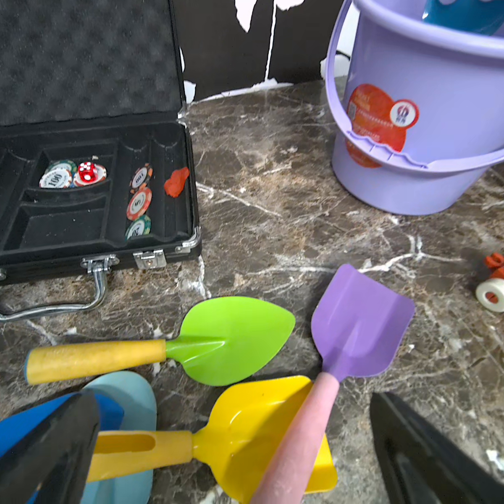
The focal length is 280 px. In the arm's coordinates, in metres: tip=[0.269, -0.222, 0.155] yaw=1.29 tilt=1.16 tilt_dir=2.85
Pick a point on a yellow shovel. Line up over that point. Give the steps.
Yellow shovel: pixel (255, 427)
Spot straight below the gripper: (229, 450)
Gap right in the picture ≈ 0.020 m
Gap up in the picture ≈ 0.014 m
Picture right, in the arm's axes = (cos(yaw), sin(yaw)) = (cos(1.29), sin(1.29)) = (0.277, 0.961)
Picture up, in the arm's axes = (-sin(yaw), cos(yaw)) = (-0.961, 0.277)
Move = gap right × picture right + gap up × picture up = 0.020 × (0.277, 0.961) + 0.014 × (-0.961, 0.277) = (-0.008, 0.023) m
Goal = tip + move = (0.269, -0.222) + (-0.008, 0.023) = (0.261, -0.199) m
Length of the move = √((-0.008)² + 0.023²) = 0.024 m
Lined up to begin with (within 0.02 m)? 0.024 ≥ 0.02, so no
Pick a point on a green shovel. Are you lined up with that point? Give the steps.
Green shovel: pixel (229, 340)
Spot straight below the gripper: (229, 450)
Gap right in the picture ≈ 0.000 m
Gap up in the picture ≈ 0.077 m
Picture right, in the arm's axes = (cos(yaw), sin(yaw)) = (cos(1.29), sin(1.29)) = (0.277, 0.961)
Picture up, in the arm's axes = (-sin(yaw), cos(yaw)) = (-0.961, 0.277)
Move = gap right × picture right + gap up × picture up = 0.000 × (0.277, 0.961) + 0.077 × (-0.961, 0.277) = (-0.074, 0.021) m
Goal = tip + move = (0.269, -0.222) + (-0.074, 0.021) = (0.195, -0.201) m
Length of the move = √((-0.074)² + 0.021²) = 0.077 m
Lined up (within 0.02 m)? 0.077 ≥ 0.02, so no
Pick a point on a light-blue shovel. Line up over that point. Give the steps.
Light-blue shovel: pixel (136, 393)
Spot straight below the gripper: (229, 450)
Gap right in the picture ≈ -0.072 m
Gap up in the picture ≈ 0.034 m
Picture right, in the arm's axes = (cos(yaw), sin(yaw)) = (cos(1.29), sin(1.29)) = (0.277, 0.961)
Picture up, in the arm's axes = (-sin(yaw), cos(yaw)) = (-0.961, 0.277)
Move = gap right × picture right + gap up × picture up = -0.072 × (0.277, 0.961) + 0.034 × (-0.961, 0.277) = (-0.053, -0.060) m
Goal = tip + move = (0.269, -0.222) + (-0.053, -0.060) = (0.216, -0.282) m
Length of the move = √((-0.053)² + (-0.060)²) = 0.080 m
Lined up to begin with (within 0.02 m)? 0.080 ≥ 0.02, so no
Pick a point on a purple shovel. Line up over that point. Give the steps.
Purple shovel: pixel (359, 322)
Spot straight below the gripper: (229, 450)
Gap right in the picture ≈ 0.118 m
Gap up in the picture ≈ 0.089 m
Picture right, in the arm's axes = (cos(yaw), sin(yaw)) = (cos(1.29), sin(1.29)) = (0.277, 0.961)
Picture up, in the arm's axes = (-sin(yaw), cos(yaw)) = (-0.961, 0.277)
Move = gap right × picture right + gap up × picture up = 0.118 × (0.277, 0.961) + 0.089 × (-0.961, 0.277) = (-0.053, 0.138) m
Goal = tip + move = (0.269, -0.222) + (-0.053, 0.138) = (0.216, -0.084) m
Length of the move = √((-0.053)² + 0.138²) = 0.148 m
Lined up to begin with (within 0.02 m)? 0.148 ≥ 0.02, so no
